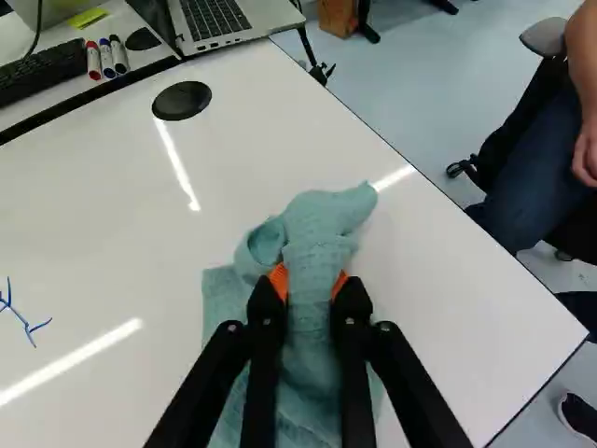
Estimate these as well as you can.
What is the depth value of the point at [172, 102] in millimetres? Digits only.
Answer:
331
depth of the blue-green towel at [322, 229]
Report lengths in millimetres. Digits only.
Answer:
155
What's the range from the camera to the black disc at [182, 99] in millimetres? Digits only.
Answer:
332
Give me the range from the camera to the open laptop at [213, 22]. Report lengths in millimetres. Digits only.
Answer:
393
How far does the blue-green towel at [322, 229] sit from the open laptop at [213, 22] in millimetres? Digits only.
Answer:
478
